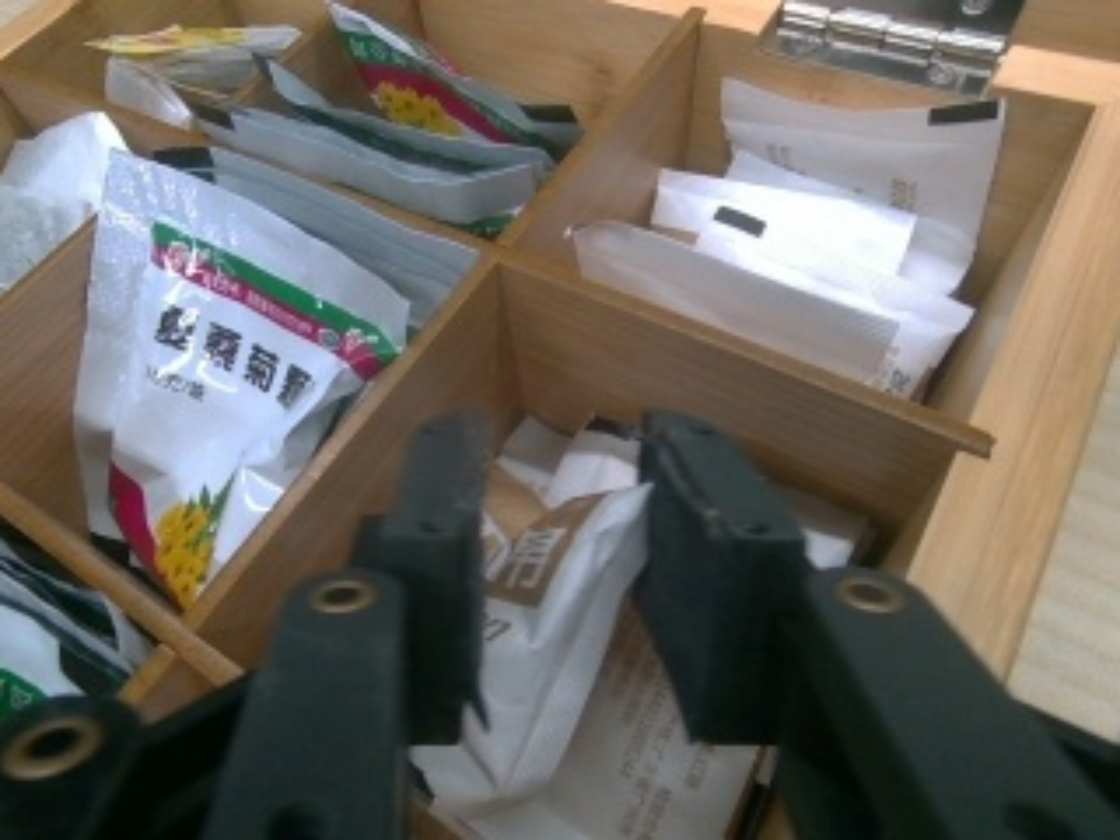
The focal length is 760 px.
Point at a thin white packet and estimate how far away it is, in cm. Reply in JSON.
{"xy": [754, 306], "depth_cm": 10.5}
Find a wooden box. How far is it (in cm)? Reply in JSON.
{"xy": [547, 348], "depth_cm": 12.7}
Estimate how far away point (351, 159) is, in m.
0.126
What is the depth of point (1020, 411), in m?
0.092
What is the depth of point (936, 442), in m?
0.093
